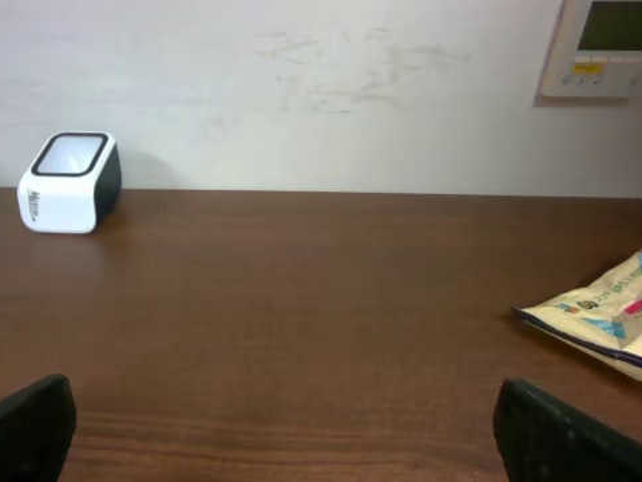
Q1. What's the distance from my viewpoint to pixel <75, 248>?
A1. Around 46 centimeters

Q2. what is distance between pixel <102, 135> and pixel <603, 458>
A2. Around 59 centimeters

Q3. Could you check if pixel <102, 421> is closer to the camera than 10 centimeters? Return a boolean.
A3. False

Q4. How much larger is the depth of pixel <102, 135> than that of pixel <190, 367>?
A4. Around 21 centimeters

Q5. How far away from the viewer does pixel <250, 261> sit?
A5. Around 46 centimeters

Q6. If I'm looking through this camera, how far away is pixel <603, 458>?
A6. Around 7 centimeters

